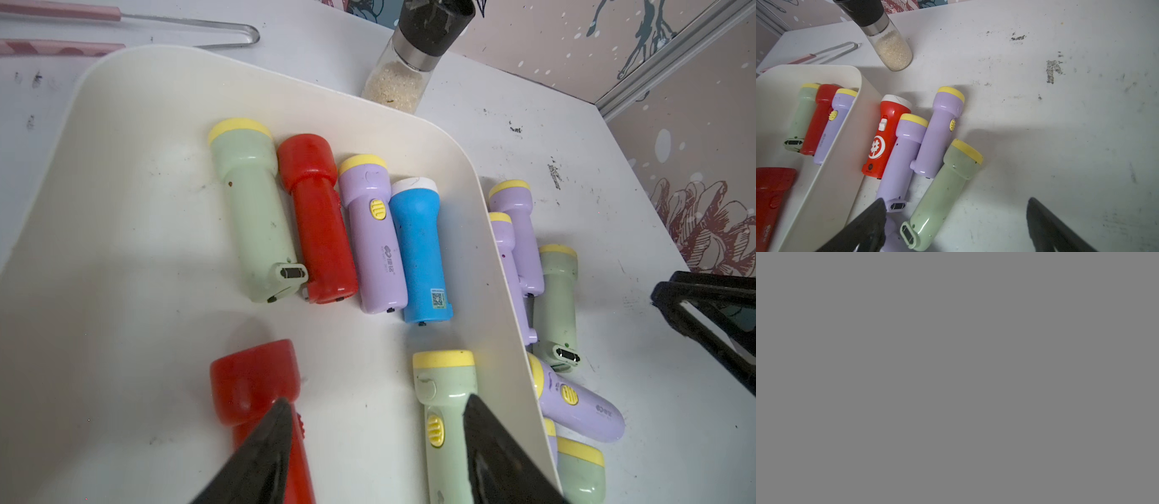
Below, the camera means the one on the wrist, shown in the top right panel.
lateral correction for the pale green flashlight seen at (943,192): left 0.015 m
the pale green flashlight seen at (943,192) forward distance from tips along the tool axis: 0.049 m
